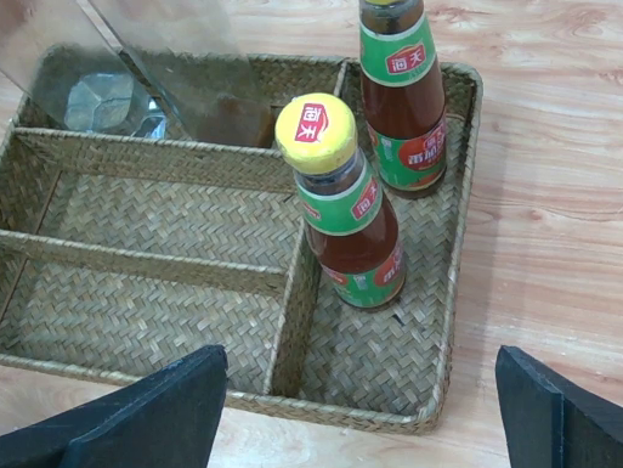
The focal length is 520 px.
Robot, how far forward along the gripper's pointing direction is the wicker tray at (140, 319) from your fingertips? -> ~159 millimetres
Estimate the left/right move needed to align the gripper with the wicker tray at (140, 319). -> 179 millimetres left
